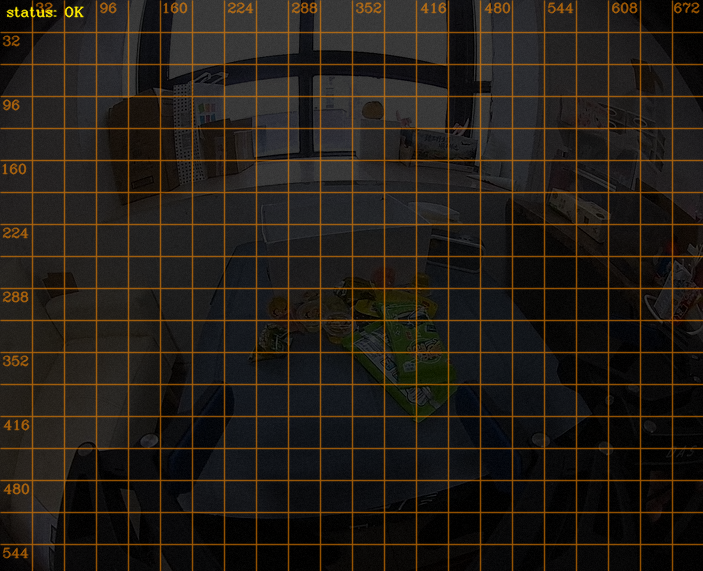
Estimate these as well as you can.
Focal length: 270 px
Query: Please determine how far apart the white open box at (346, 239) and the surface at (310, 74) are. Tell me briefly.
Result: My estimate is 99.9 cm.
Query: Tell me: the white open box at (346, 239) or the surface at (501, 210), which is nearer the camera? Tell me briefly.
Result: the white open box at (346, 239)
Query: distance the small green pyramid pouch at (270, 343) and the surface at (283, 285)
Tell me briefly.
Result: Roughly 11.5 cm.
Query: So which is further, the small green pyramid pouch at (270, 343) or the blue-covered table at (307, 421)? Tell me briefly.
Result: The small green pyramid pouch is more distant.
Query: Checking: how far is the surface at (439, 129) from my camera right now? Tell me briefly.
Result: About 108.1 cm.
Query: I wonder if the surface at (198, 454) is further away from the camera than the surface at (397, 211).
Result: no
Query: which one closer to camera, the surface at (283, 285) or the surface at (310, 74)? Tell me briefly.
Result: The surface at (283, 285) is closest.
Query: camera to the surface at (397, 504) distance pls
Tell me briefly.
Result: 21.6 cm from the camera.
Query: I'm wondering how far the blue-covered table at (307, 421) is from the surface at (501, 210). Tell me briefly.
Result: I'd say 87.2 cm.
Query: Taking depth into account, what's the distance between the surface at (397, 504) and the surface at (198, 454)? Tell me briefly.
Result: About 23.3 cm apart.
